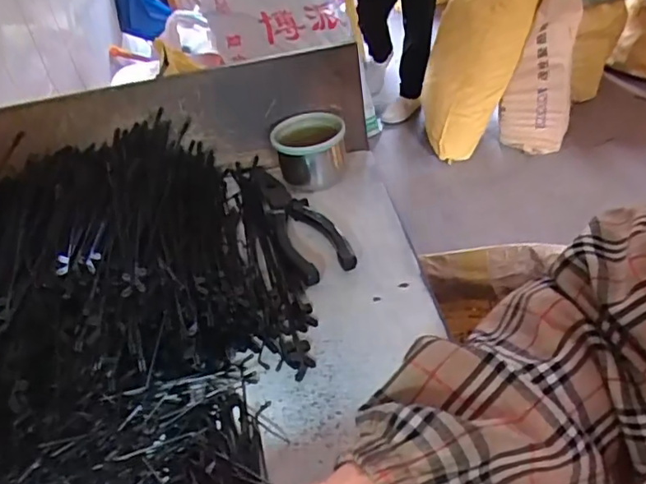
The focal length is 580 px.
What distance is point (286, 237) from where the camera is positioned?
0.502m

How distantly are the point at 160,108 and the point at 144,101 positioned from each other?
0.015m

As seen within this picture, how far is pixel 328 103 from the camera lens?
575mm

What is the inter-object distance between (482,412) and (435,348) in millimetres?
38

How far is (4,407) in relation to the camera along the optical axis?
34.6cm

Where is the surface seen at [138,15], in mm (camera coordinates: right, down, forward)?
(-783, -965, 2444)

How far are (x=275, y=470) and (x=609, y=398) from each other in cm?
18.2

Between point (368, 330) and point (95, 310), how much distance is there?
185mm

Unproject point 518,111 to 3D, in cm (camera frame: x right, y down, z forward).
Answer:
(64.9, -43.4, 191.6)

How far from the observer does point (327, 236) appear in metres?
0.488

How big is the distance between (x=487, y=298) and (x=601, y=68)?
172.9 centimetres

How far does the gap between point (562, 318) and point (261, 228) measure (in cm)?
29.1

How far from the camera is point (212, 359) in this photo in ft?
1.291

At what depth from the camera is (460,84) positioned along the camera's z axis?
1.882 metres

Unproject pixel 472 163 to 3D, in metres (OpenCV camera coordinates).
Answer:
(0.529, -0.276, 2.044)

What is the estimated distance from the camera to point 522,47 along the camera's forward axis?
1.767 metres

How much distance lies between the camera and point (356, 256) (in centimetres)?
47.4

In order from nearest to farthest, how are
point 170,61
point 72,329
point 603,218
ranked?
point 603,218 < point 72,329 < point 170,61

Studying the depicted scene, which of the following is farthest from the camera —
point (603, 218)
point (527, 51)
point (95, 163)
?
point (527, 51)

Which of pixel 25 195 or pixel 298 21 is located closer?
pixel 25 195

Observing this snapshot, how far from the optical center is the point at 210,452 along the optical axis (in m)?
0.333

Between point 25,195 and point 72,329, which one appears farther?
point 25,195

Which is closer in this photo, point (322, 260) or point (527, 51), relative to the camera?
point (322, 260)
